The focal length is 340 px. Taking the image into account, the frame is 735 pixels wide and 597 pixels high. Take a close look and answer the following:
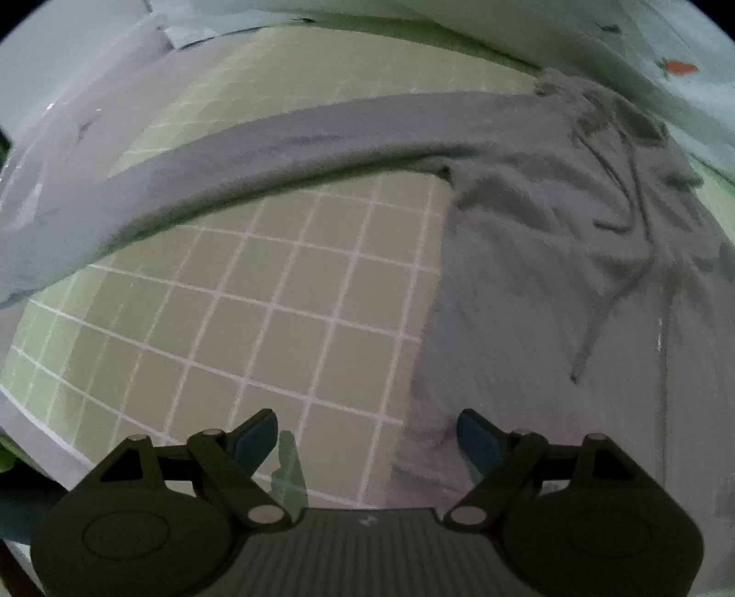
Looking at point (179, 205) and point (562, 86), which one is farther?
point (562, 86)

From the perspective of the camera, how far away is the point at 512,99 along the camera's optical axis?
297 mm

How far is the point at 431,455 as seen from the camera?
165 millimetres

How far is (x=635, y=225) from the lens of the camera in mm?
238

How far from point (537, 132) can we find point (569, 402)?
26.1cm

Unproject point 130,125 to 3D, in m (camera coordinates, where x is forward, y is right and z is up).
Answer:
(0.287, -0.301, 0.254)

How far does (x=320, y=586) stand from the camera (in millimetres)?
41

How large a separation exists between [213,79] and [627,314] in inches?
20.80

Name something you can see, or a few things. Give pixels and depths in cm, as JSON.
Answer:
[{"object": "hoodie", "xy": [574, 285], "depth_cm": 20.5}]

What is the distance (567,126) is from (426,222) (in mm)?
229

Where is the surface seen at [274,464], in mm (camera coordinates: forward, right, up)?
(163, -50, -71)

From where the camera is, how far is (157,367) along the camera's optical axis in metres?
0.180

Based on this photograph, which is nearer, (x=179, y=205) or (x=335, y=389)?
(x=335, y=389)

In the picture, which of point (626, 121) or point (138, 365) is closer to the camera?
point (138, 365)

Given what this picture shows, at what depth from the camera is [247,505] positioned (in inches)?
2.38

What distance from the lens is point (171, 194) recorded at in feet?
0.722

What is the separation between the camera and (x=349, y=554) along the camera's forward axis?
49 mm

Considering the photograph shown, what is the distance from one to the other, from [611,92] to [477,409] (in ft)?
1.448
